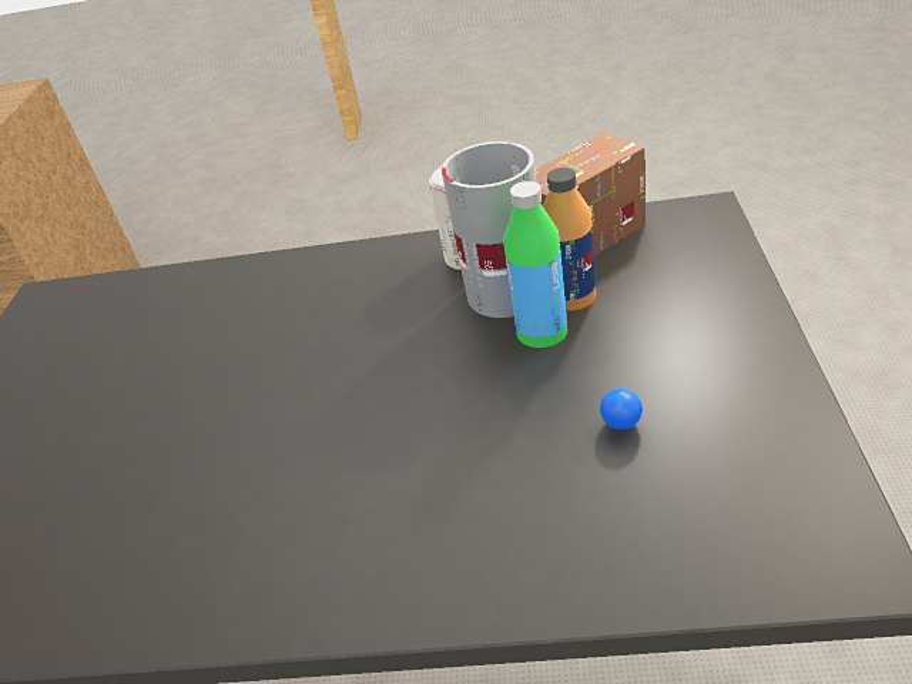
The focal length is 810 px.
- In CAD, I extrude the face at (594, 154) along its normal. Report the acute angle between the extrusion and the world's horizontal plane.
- 90°
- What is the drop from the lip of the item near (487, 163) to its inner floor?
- 16.7 centimeters
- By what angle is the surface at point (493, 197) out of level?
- 90°
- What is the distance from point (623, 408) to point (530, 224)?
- 20.1 centimeters
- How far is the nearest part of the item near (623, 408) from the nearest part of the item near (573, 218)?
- 16.6 centimeters
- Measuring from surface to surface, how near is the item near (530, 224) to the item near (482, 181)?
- 0.9 centimeters
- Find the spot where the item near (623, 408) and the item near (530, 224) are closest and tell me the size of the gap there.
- 11.9 centimeters
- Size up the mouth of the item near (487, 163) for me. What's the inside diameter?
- 9.0 centimeters
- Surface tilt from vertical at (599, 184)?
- 0°
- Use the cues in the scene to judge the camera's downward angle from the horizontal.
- 39°
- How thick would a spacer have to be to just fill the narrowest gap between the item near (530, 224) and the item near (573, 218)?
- 1.3 centimeters
